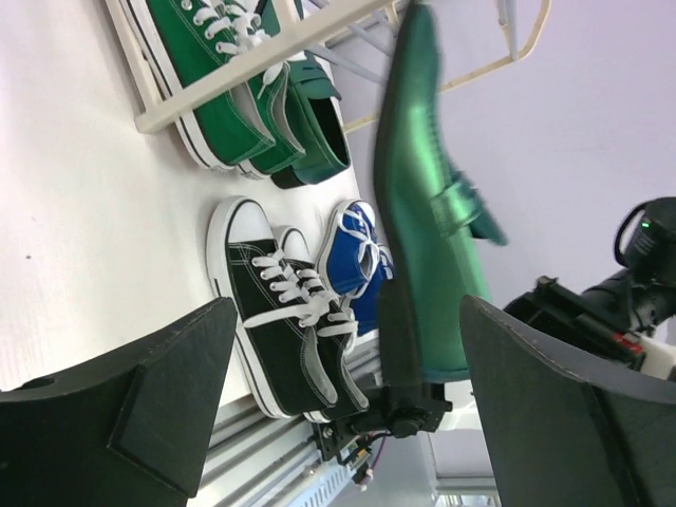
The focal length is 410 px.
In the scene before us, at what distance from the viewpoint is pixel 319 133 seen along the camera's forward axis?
549mm

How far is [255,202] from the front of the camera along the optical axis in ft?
1.545

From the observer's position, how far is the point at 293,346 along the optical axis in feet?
1.443

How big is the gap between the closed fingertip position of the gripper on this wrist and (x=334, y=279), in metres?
0.472

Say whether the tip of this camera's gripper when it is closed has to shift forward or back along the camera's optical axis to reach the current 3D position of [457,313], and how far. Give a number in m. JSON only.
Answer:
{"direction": "forward", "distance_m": 0.153}

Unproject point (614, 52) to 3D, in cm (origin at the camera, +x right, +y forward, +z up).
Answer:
(48.2, 72.6, 36.0)

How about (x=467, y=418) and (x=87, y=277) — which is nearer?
(x=87, y=277)

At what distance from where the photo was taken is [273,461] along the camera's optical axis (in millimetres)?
458

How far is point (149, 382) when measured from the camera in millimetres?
87

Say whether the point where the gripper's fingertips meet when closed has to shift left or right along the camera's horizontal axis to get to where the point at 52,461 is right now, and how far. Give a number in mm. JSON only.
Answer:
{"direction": "left", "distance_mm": 44}

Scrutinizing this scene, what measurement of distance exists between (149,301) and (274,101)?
260 millimetres

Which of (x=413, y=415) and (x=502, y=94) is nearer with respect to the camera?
(x=413, y=415)

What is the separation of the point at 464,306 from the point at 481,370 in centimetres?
2.6

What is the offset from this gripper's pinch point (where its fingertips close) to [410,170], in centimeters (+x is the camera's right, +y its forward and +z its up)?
(4.5, 13.4, 7.7)

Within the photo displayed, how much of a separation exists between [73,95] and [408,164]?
29.2cm

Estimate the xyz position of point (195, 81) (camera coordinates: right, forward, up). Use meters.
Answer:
(-0.144, 0.400, 0.168)

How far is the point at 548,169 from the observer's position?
0.779 metres

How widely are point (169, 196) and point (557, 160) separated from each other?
2.265ft

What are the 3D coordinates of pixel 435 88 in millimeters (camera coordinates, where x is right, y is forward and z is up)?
(63, 281, 114)

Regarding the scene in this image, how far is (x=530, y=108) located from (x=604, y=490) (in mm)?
852

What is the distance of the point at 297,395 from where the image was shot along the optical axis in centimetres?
44.3

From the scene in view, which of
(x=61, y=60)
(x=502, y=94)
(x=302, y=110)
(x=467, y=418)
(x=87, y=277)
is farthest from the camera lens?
(x=502, y=94)

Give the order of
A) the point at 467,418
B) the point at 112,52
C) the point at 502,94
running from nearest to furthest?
the point at 112,52 → the point at 467,418 → the point at 502,94

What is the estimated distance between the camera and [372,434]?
0.638m

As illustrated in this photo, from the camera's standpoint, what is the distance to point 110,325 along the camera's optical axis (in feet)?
1.081

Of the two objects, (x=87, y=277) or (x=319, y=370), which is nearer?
(x=87, y=277)

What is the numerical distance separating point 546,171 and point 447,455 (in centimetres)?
61.2
